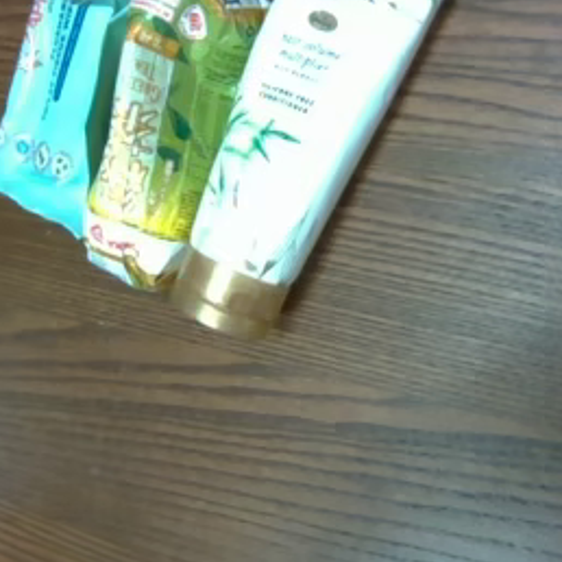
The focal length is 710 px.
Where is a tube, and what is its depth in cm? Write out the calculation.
Position in the image: (349, 18)
Edges: (235, 98), (358, 159)
Size in the image = sqrt((358 - 235)^2 + (159 - 98)^2) = 137 px
True size: about 5.7 cm
Depth = focal length * true size / size in the image = 710 * 5.7 / 137 = 29.5 cm
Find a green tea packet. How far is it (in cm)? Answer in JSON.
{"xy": [194, 5], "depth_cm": 28.9}
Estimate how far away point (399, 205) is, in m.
0.30
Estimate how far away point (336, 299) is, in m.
0.32
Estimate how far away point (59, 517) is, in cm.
41.3
